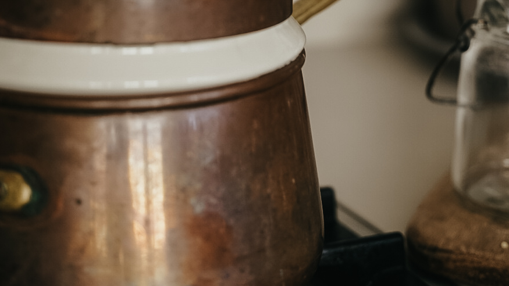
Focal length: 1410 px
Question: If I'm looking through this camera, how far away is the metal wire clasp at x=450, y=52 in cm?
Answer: 83 cm.

